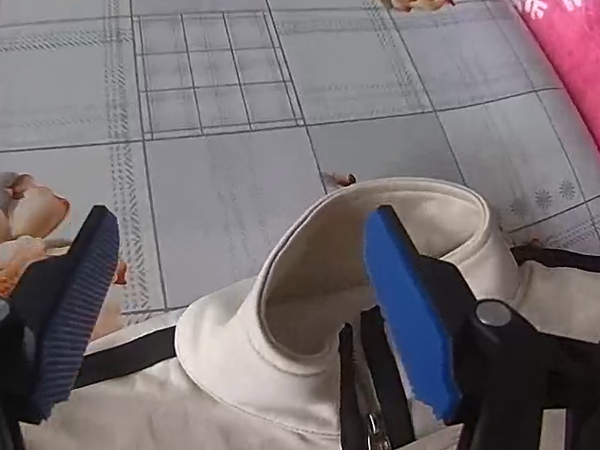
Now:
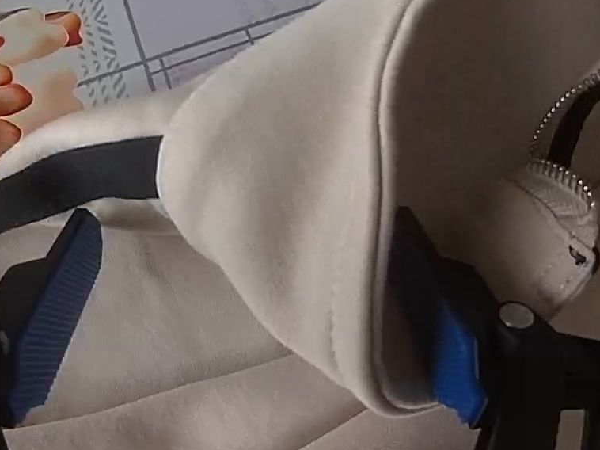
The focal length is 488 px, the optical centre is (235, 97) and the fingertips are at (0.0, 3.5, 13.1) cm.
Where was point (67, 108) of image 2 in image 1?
[113, 328]
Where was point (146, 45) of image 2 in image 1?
[169, 298]
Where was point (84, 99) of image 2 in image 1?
[124, 323]
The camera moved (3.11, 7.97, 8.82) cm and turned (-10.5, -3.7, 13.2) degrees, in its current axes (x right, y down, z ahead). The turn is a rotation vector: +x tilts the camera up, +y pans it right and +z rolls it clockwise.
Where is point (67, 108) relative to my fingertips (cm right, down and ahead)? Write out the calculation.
Same point in image 1: (113, 328)
Lens distortion: too large to triangulate
Estimated depth ≈ 15.4 cm
Right of the camera ≈ -5.5 cm
Down from the camera ≈ 0.4 cm
Offset = (right, down, depth) - fingertips = (-5.5, 0.4, 15.4) - (0.0, 3.5, 13.1) = (-5.5, -3.1, 2.3) cm
Between the fingers? no
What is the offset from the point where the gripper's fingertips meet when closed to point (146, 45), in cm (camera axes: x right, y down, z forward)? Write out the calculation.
Same point in image 1: (169, 298)
Lens distortion: too large to triangulate
Estimated depth ≈ 16.3 cm
Right of the camera = (x - centre x) × depth / focal length = (146 - 235) × 16.3 / 488 = -3.0 cm
Down from the camera = (y - centre y) × depth / focal length = (45 - 97) × 16.3 / 488 = -1.7 cm
Offset = (right, down, depth) - fingertips = (-3.0, -1.7, 16.3) - (0.0, 3.5, 13.1) = (-3.0, -5.2, 3.2) cm
Between the fingers? no
